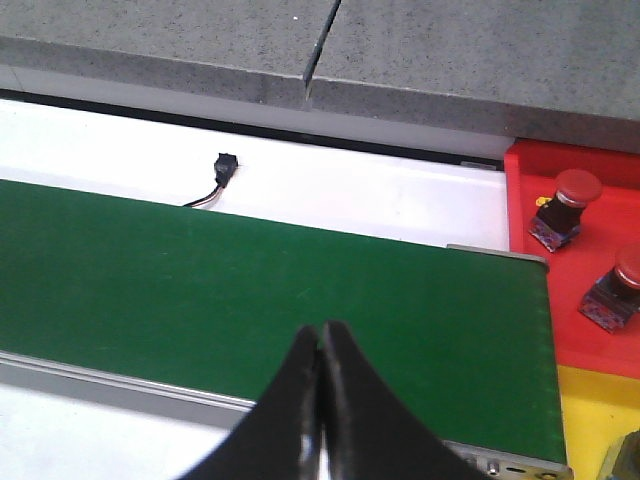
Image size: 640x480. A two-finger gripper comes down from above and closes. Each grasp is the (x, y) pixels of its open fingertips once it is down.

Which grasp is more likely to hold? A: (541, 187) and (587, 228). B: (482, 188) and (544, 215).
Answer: A

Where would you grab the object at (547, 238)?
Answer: [[534, 193], [598, 223]]

